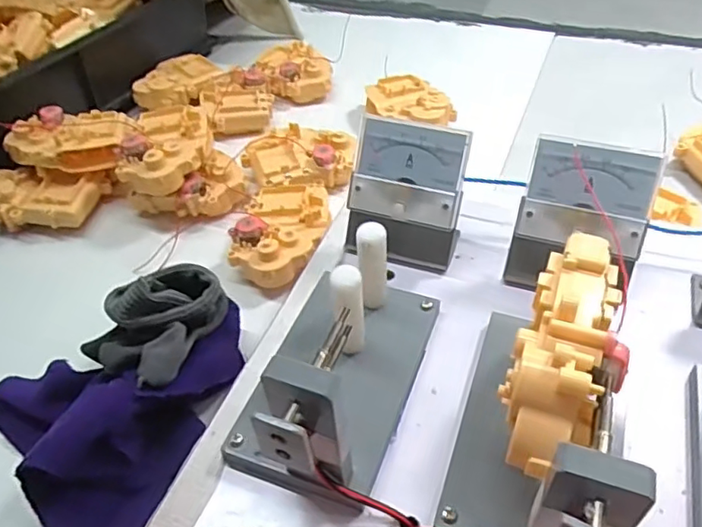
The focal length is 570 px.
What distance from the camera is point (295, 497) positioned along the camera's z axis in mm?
254

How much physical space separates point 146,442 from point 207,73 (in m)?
0.430

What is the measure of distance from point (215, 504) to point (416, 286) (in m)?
0.158

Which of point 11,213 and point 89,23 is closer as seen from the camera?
point 11,213

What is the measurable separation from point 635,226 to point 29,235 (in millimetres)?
468

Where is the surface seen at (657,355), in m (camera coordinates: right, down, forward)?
(0.157, 0.047, 0.292)

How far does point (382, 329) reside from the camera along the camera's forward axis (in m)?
0.301

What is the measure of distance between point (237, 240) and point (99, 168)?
0.159 metres

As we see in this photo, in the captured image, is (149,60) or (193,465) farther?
(149,60)

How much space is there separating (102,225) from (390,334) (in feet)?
1.033

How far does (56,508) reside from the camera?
295 mm

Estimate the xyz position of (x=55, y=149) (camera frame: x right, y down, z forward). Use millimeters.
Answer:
(-242, -93, 466)

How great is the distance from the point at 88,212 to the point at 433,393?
348 mm

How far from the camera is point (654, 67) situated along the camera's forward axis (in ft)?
1.970

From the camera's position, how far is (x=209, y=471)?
0.845 feet

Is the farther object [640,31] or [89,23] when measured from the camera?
[640,31]

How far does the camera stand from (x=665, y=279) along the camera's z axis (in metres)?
0.328

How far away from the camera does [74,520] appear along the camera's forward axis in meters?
0.298

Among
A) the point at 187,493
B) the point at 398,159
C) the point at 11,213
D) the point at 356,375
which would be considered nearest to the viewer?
the point at 187,493

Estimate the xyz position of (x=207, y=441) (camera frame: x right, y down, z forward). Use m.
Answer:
(-0.068, 0.084, 0.268)

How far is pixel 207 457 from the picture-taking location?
0.262 meters

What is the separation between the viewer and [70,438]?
0.293 m

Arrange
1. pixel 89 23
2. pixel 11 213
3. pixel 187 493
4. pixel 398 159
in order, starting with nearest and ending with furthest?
1. pixel 187 493
2. pixel 398 159
3. pixel 11 213
4. pixel 89 23
